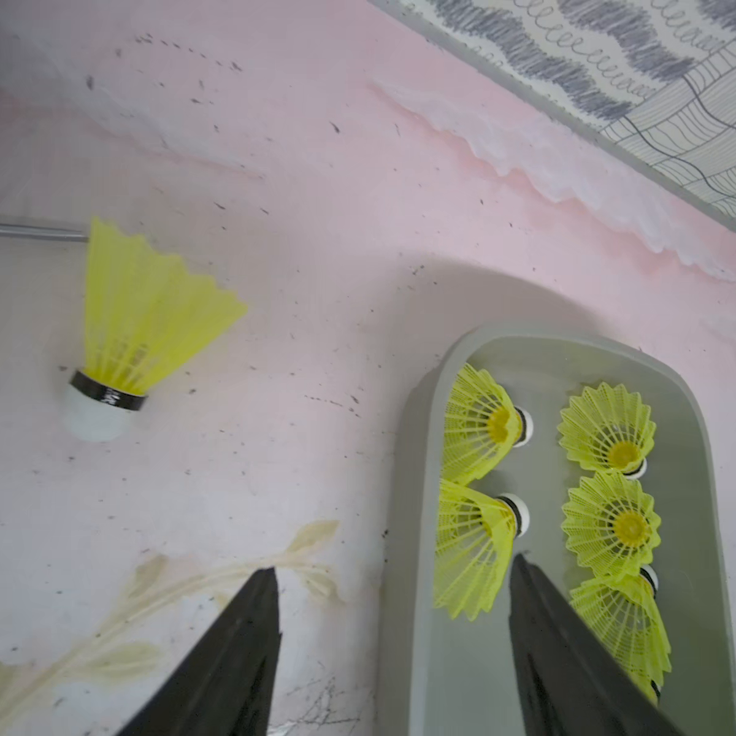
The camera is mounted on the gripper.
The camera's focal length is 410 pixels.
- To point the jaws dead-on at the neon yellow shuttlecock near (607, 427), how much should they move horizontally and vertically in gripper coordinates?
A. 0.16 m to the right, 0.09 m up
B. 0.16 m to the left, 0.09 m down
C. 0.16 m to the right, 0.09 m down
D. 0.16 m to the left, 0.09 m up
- C
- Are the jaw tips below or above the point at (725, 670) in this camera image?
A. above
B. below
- A
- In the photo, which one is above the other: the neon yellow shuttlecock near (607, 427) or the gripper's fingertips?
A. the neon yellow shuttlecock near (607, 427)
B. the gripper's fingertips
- A
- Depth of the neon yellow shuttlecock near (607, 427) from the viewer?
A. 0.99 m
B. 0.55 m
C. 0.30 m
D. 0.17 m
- C
